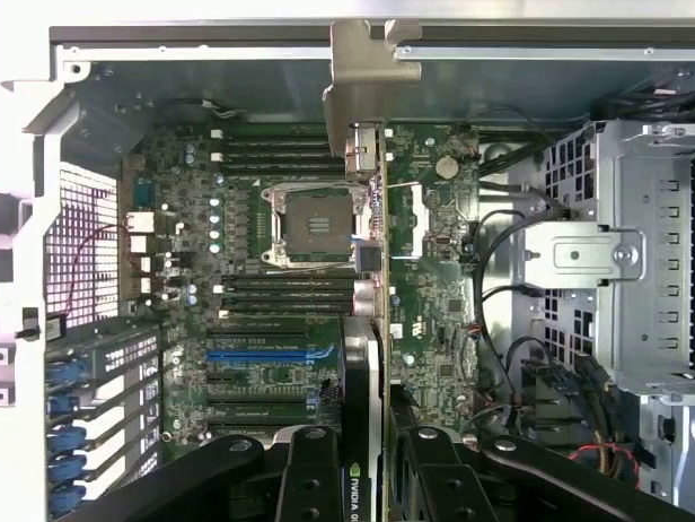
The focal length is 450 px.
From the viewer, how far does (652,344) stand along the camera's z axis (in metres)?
0.319

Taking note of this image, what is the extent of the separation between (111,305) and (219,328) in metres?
0.090

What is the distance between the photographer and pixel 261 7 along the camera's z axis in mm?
413

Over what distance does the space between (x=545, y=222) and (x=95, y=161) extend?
0.326 meters

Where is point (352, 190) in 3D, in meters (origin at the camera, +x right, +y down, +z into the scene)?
(0.004, -0.062, 0.394)

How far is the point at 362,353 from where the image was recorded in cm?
13.6

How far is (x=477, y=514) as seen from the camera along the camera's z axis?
7.2cm

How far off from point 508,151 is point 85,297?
1.231 feet

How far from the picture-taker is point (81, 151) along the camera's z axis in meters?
0.293

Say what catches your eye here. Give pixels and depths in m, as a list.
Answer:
- gpu (364, 363): 0.134 m
- processor socket (313, 222): 0.396 m
- drive cage (616, 262): 0.318 m
- motherboard (438, 283): 0.399 m

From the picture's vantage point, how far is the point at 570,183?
36.1 centimetres

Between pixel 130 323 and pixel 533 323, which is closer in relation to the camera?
pixel 130 323

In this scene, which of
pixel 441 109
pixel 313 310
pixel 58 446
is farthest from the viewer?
pixel 313 310

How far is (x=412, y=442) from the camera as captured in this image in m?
0.102

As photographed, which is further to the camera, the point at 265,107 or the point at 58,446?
the point at 265,107

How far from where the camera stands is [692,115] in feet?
0.948

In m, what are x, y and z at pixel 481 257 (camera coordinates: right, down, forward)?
(0.120, -0.003, 0.399)

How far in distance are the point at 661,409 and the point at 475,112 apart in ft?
0.867
